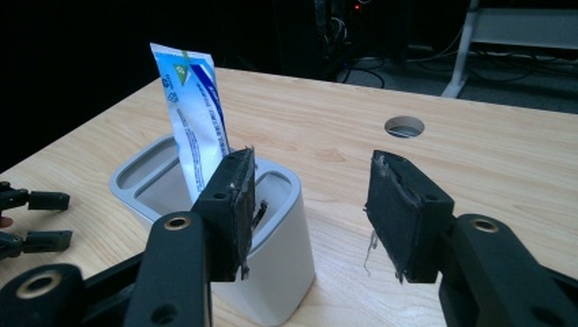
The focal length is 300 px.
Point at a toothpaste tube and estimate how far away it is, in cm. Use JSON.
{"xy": [186, 66], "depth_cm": 20.7}
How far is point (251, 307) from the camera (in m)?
0.203
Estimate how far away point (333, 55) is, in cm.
181.0
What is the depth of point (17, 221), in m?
0.385
